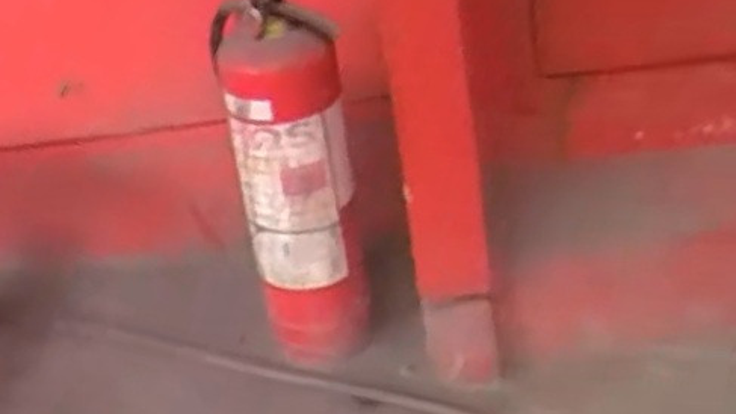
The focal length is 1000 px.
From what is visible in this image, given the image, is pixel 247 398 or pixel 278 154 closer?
pixel 278 154

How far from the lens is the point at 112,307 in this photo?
1386mm

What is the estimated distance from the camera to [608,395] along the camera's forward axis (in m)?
1.180

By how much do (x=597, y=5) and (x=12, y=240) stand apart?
0.895 metres

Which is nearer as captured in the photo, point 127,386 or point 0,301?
point 127,386

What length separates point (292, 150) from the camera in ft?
3.582

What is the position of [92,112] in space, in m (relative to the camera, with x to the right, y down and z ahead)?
(-0.392, -0.134, 1.395)

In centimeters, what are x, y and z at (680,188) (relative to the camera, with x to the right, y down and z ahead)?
(39.4, -2.5, 129.7)

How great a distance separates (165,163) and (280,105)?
384mm

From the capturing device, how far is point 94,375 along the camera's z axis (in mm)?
1277

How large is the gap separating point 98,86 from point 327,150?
1.511 feet

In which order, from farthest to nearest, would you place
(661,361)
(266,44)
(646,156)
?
(646,156)
(661,361)
(266,44)

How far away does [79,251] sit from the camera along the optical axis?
145.8 centimetres

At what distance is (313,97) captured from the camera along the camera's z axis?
3.503 ft

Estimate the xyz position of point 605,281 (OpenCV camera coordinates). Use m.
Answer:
(0.286, 0.090, 1.241)

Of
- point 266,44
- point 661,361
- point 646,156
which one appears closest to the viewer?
point 266,44

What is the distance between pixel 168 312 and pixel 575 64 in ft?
2.214

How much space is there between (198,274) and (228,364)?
0.672 ft

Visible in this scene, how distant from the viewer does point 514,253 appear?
4.082 ft

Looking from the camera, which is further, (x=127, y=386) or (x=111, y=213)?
(x=111, y=213)

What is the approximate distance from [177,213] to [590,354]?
1.965ft

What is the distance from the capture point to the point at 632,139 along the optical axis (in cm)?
137.7

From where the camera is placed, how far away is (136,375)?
1.269m
